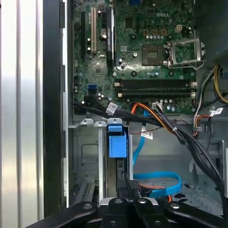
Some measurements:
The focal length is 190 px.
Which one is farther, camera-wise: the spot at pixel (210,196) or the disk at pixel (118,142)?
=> The spot at pixel (210,196)
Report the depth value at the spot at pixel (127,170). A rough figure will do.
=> ~236mm
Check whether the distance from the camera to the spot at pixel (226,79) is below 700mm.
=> Yes
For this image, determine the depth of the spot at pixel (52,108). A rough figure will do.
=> ~213mm
